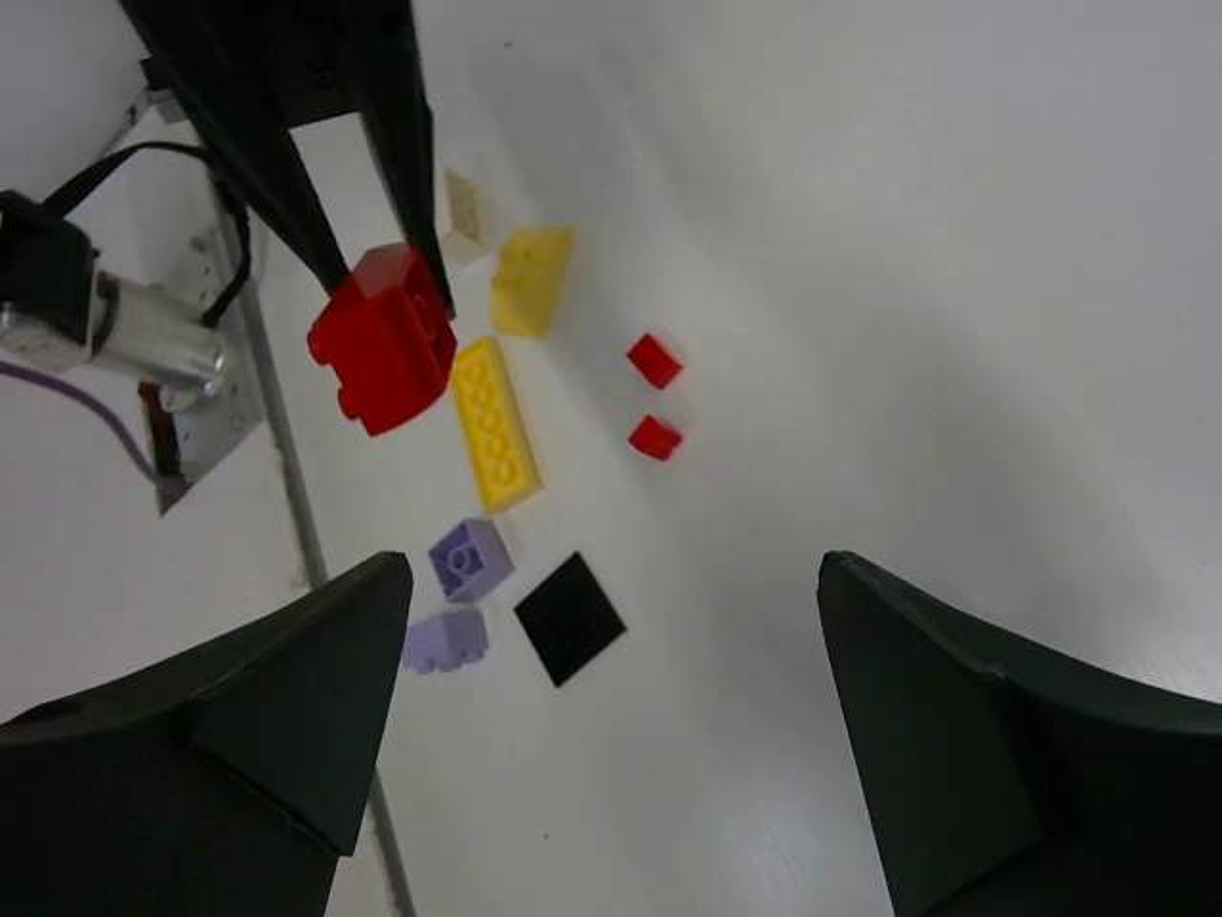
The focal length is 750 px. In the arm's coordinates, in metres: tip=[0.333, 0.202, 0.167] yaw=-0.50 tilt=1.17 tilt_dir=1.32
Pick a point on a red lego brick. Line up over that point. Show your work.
Red lego brick: at (384, 335)
Going straight down, the gripper lands at: (844, 616)
Gap right in the picture: about -0.057 m
Gap up in the picture: about 0.061 m
Picture right, in the arm's axes = (cos(yaw), sin(yaw)) = (cos(-0.50), sin(-0.50)) = (0.878, -0.479)
Picture up, in the arm's axes = (-sin(yaw), cos(yaw)) = (0.479, 0.878)
Move = gap right * picture right + gap up * picture up = -0.057 * (0.878, -0.479) + 0.061 * (0.479, 0.878) = (-0.021, 0.081) m
Goal = tip + move = (0.333, 0.202) + (-0.021, 0.081) = (0.312, 0.283) m
Distance to move = sqrt((-0.021)^2 + 0.081^2) = 0.084 m
Lined up before the move (within 0.02 m)? 0.084 >= 0.02, so no
